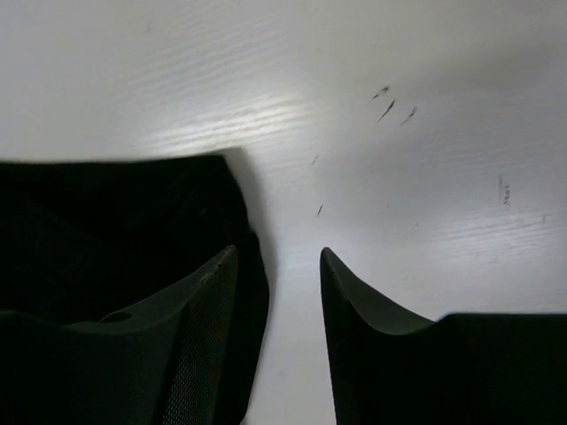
farther item, the spot at <192, 79> vs the spot at <394, 19> ... spot at <192, 79>
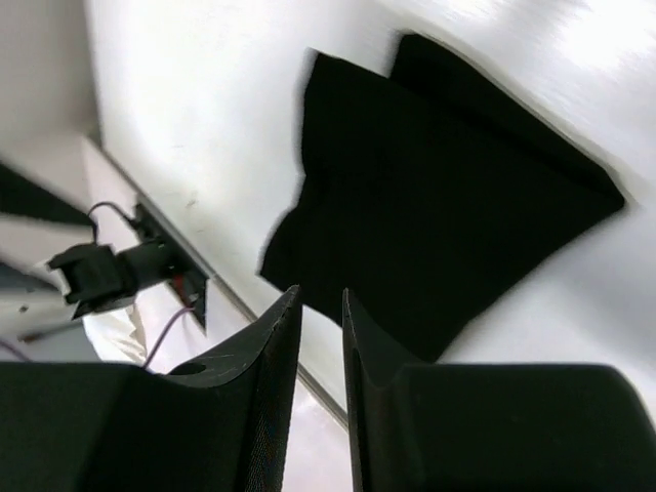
farther item, the spot at <155, 77> vs the spot at <91, 51> ... spot at <91, 51>
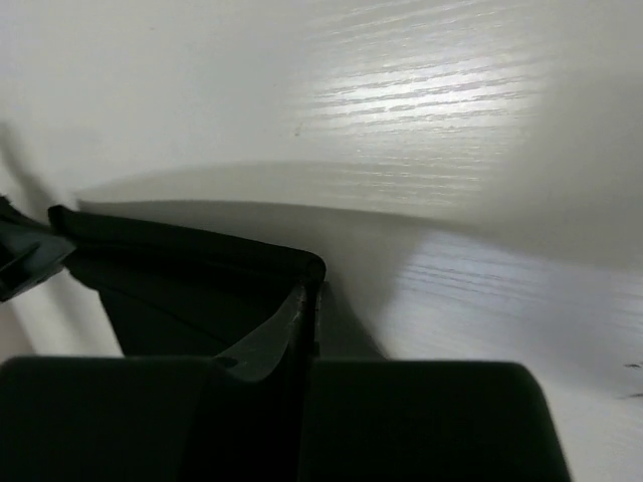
farther item, the spot at <438, 97> vs the spot at <154, 278> ... spot at <154, 278>
